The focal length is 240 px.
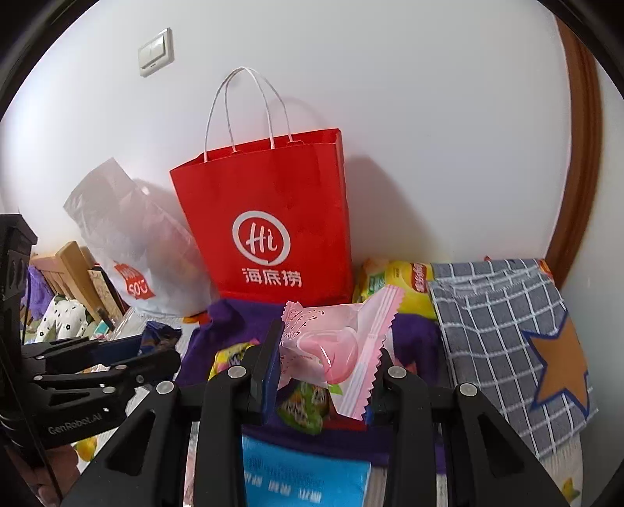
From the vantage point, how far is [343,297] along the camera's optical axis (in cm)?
34.6

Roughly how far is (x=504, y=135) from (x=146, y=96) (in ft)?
2.141

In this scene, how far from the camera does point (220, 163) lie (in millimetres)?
248

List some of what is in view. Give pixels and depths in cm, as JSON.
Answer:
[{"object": "pink candy wrapper", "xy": [339, 343], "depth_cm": 9.1}]

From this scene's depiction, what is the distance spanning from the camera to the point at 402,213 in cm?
38.3

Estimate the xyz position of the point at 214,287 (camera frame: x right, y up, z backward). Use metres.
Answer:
(-0.192, -0.042, -0.421)

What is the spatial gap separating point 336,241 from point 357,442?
0.243 meters

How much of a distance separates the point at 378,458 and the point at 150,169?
61.3 centimetres

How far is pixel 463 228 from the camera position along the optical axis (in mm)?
374

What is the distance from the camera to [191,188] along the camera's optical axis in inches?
10.76

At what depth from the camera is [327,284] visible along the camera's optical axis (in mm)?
333

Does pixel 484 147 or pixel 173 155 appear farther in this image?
pixel 173 155

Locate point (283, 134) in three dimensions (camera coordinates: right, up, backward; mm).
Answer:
(-52, 202, -330)

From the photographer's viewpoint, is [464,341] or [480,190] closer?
[464,341]

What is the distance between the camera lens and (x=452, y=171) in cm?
32.2

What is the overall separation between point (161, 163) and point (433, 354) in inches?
22.74

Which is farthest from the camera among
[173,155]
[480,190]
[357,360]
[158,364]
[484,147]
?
[173,155]

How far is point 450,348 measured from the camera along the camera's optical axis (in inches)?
9.77
